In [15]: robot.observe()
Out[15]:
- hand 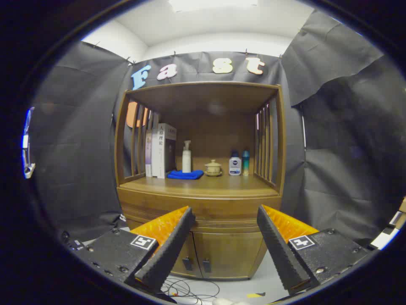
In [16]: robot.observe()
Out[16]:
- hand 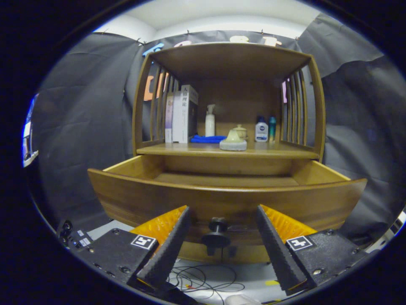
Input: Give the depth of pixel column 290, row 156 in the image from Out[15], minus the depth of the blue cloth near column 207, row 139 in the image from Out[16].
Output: 32.5 centimeters
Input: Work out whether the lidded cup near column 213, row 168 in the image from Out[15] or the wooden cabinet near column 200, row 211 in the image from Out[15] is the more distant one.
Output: the lidded cup
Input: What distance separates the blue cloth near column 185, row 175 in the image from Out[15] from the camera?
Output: 59.5 centimeters
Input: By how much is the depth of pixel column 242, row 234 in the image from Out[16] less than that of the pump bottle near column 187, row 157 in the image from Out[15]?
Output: 53.8 centimeters
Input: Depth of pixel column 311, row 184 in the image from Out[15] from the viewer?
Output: 69.1 centimeters
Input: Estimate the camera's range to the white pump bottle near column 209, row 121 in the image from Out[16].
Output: 63.2 centimeters
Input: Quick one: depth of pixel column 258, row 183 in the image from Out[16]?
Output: 38.4 centimeters
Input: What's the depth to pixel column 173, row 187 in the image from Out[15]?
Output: 45.8 centimeters
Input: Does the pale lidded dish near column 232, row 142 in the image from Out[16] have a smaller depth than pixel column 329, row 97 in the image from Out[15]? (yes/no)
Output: yes
